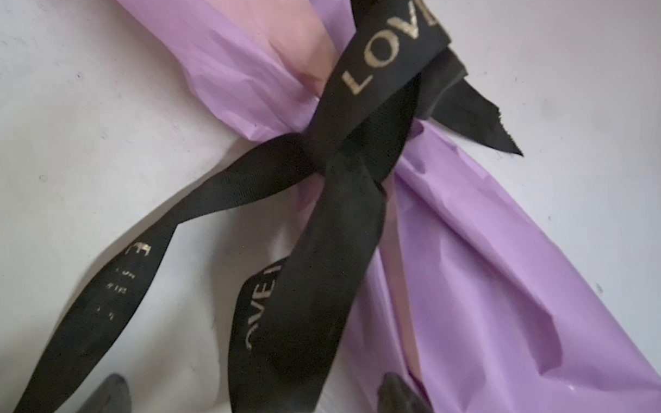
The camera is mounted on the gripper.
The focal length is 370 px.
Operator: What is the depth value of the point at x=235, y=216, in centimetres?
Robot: 16.9cm.
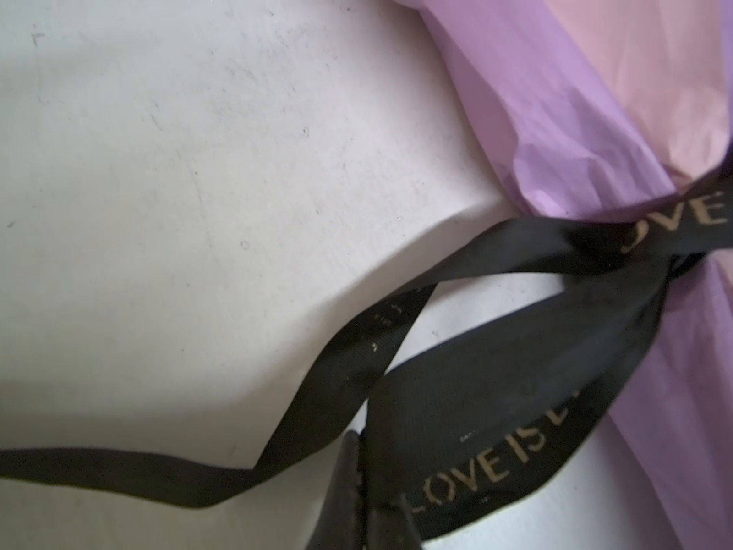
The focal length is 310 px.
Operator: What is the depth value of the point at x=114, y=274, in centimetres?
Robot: 10.8cm.
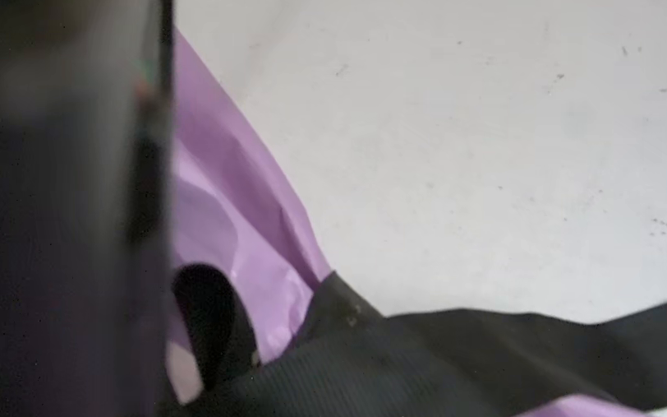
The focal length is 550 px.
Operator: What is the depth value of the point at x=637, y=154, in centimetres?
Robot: 19.6cm.
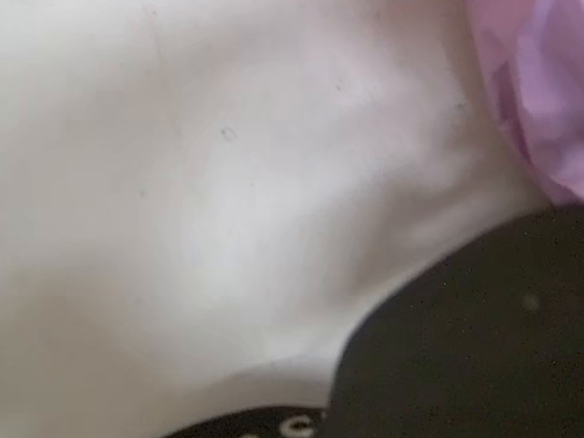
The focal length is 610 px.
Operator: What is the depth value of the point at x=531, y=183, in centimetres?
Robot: 16.1cm.
